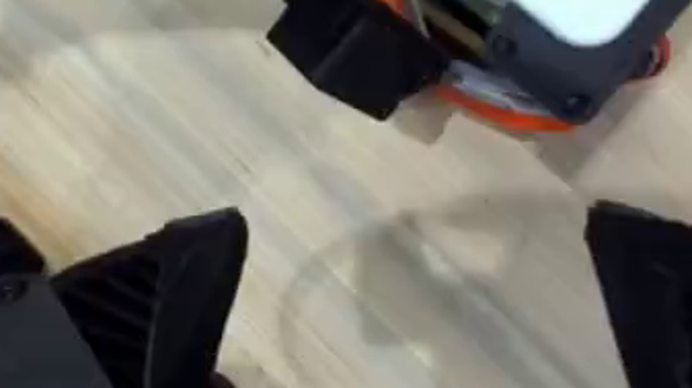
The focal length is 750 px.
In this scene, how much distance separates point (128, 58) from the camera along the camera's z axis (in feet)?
1.619

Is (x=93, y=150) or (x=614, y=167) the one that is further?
(x=93, y=150)

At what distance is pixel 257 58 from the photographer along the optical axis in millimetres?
482

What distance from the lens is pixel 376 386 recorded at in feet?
1.592

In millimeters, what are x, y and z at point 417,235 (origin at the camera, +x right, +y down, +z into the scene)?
(46, 26, 475)

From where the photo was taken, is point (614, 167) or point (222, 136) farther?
point (222, 136)

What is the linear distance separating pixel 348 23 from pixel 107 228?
0.275m

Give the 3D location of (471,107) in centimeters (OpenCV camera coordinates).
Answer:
(7.7, -5.3, 45.7)

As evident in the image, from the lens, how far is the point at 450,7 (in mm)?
434

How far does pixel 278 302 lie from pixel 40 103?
20.1 centimetres

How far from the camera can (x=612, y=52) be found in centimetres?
13.9

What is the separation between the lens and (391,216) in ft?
1.565

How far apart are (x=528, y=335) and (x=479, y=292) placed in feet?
0.136

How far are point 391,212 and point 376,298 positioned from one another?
0.056m

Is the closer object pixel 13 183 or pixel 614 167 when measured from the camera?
pixel 614 167

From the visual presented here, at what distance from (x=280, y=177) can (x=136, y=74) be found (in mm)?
114

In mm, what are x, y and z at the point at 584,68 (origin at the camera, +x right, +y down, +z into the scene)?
(46, -24, 140)

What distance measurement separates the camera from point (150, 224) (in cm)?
49.9

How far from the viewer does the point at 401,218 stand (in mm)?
476

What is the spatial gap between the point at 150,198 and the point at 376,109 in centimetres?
22.4

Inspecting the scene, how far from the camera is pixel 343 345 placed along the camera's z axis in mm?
487
